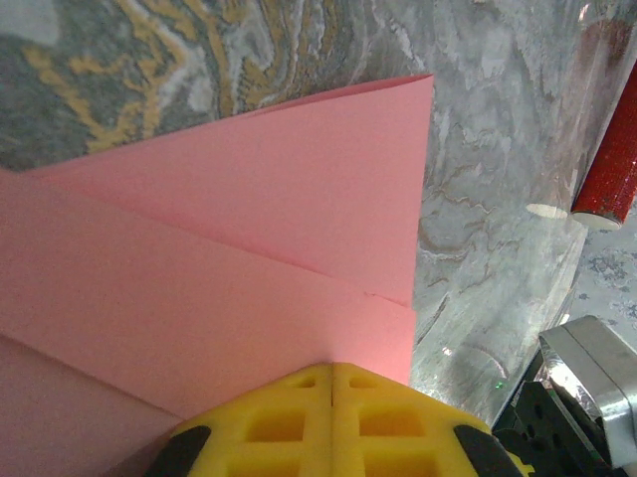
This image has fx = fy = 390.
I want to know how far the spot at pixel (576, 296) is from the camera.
62.4 centimeters
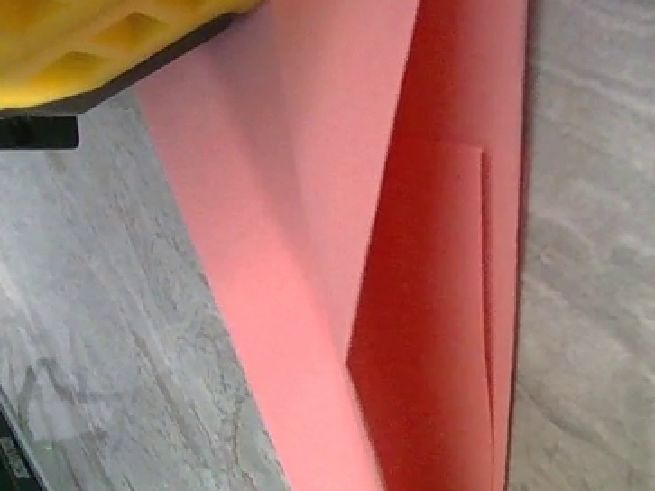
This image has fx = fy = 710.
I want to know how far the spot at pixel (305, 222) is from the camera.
10.7 centimeters
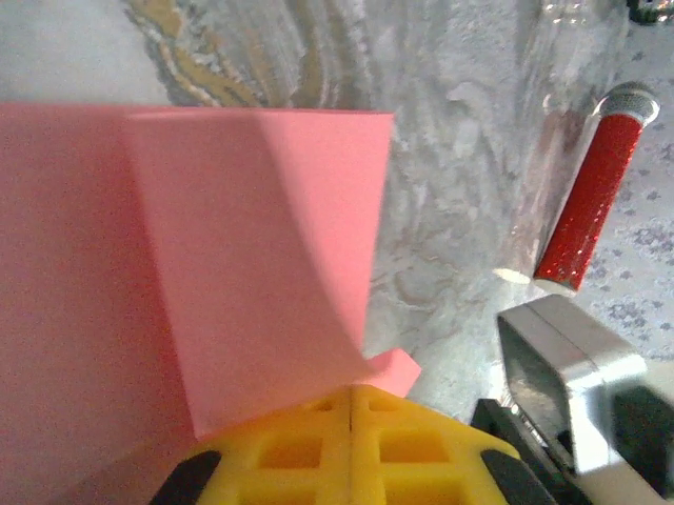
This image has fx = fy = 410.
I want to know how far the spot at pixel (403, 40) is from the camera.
10.3 centimeters
